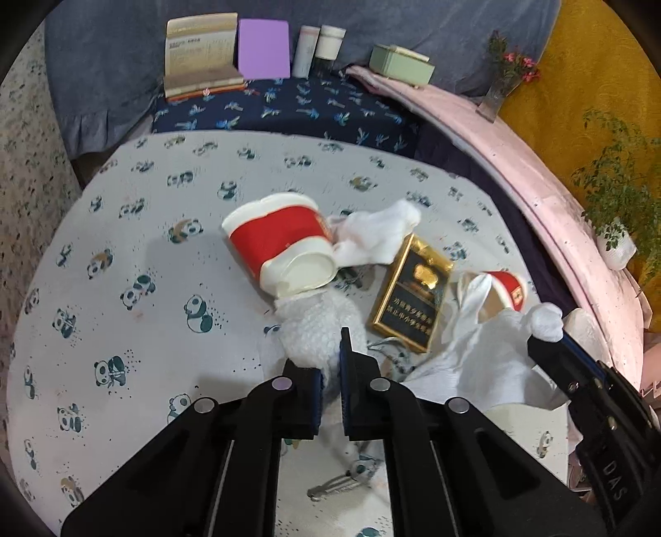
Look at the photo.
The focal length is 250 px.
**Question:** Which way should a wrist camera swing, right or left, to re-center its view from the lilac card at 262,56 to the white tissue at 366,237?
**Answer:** right

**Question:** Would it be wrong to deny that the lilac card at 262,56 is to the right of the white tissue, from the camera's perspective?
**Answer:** no

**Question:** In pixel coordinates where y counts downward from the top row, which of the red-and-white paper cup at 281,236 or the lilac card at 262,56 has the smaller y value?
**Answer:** the lilac card

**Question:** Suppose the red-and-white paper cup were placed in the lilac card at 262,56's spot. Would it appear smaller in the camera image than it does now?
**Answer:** yes

